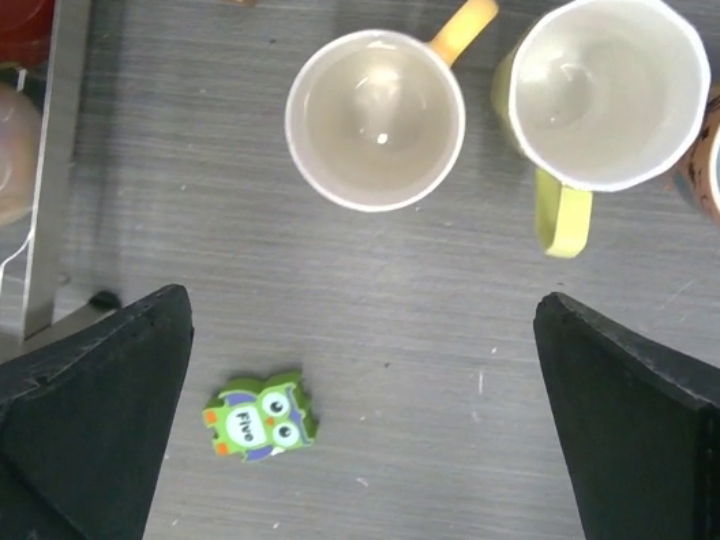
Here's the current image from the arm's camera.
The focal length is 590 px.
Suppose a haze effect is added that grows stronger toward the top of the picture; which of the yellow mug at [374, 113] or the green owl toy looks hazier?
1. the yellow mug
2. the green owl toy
1
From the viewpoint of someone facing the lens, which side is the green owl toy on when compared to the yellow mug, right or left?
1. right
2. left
1
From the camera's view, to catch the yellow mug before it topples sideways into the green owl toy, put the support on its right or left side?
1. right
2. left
2
